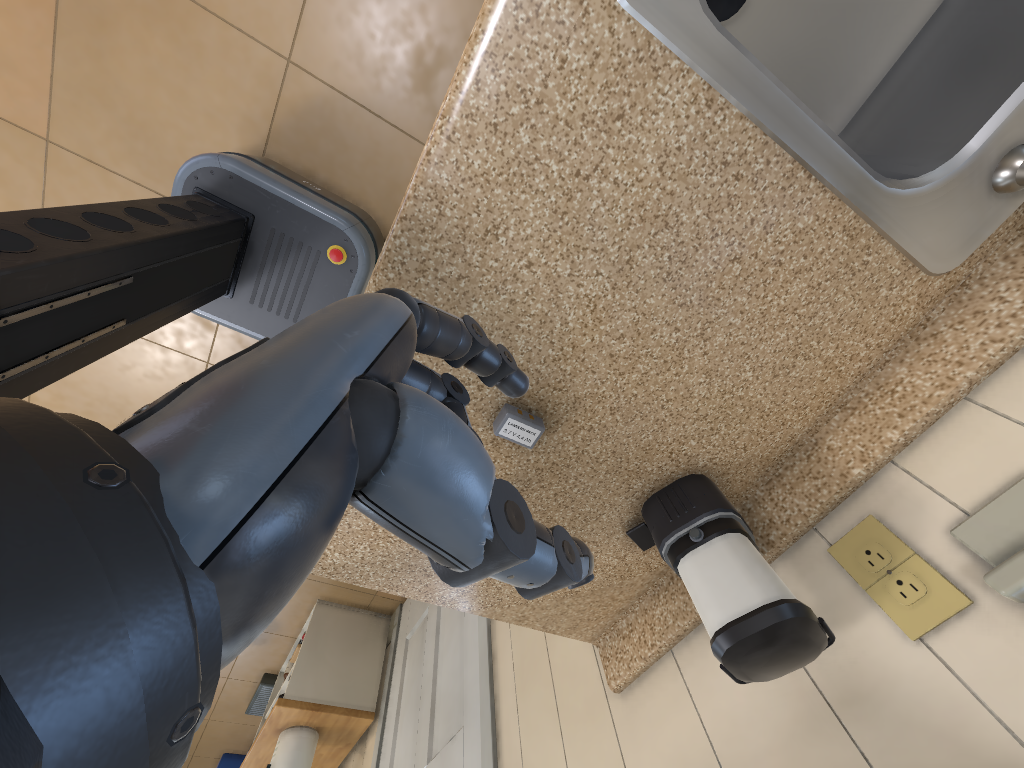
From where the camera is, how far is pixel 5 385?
520 mm

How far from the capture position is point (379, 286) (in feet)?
1.39

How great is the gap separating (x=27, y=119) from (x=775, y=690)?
1.98m

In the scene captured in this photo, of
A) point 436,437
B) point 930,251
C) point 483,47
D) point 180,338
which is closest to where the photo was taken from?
point 436,437

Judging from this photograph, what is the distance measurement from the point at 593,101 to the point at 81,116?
1.43m

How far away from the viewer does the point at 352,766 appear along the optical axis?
176.0 cm

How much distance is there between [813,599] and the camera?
517 millimetres

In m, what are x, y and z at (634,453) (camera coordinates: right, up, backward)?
(0.171, -0.097, -0.562)

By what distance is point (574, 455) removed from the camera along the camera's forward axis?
0.55 meters

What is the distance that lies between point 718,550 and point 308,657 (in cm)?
199.2

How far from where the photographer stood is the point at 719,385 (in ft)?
1.71

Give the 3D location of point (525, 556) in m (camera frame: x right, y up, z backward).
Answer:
(0.003, -0.045, -0.104)

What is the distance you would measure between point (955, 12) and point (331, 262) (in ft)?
3.74

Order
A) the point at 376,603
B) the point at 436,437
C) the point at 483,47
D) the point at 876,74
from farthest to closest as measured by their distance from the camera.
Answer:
the point at 376,603, the point at 876,74, the point at 483,47, the point at 436,437

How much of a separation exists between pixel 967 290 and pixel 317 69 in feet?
4.54

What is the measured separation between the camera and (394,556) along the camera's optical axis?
24.07 inches

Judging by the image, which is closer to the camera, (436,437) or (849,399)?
(436,437)

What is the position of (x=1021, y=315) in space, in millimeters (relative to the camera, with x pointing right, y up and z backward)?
(553, 74, -437)

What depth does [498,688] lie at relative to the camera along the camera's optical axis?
3.419 feet

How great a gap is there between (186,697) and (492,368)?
0.15m

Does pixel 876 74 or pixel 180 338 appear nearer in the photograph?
pixel 876 74

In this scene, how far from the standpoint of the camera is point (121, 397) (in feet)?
4.61

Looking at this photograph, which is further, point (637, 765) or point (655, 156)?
point (637, 765)
